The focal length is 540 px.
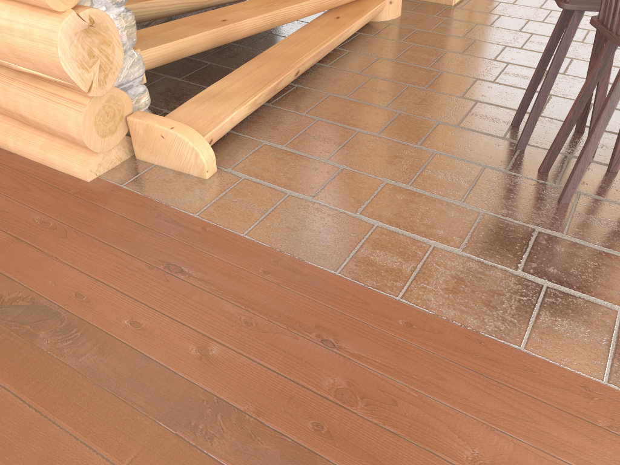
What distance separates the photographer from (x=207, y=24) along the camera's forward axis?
364 cm

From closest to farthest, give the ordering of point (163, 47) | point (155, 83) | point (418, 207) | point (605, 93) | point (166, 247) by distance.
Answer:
point (166, 247)
point (418, 207)
point (605, 93)
point (163, 47)
point (155, 83)

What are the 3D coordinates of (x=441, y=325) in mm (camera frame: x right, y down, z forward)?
(533, 376, 2172)

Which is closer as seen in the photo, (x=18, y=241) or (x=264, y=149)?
(x=18, y=241)

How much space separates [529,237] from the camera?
2.61 metres

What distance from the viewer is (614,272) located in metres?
2.42

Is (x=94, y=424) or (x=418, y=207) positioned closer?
(x=94, y=424)

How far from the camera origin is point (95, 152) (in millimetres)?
2963

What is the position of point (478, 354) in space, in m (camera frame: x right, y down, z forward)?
(0.65, 0.47, 2.06)

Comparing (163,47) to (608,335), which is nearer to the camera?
(608,335)

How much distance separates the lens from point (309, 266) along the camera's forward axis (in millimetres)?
2442

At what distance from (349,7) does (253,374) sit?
384cm

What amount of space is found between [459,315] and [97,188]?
1991mm

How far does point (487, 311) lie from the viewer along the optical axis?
223cm

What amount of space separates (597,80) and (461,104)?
1.14m

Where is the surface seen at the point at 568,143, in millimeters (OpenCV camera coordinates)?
(1601, -554, 3328)

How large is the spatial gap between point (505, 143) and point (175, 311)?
2.25 meters

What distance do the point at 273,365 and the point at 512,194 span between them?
5.48ft

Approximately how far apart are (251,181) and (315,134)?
641 mm

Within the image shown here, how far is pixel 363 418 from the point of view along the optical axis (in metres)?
1.84

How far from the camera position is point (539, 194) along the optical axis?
2.89m

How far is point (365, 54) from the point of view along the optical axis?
4.46 metres

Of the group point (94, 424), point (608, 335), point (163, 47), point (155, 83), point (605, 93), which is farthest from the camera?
point (155, 83)
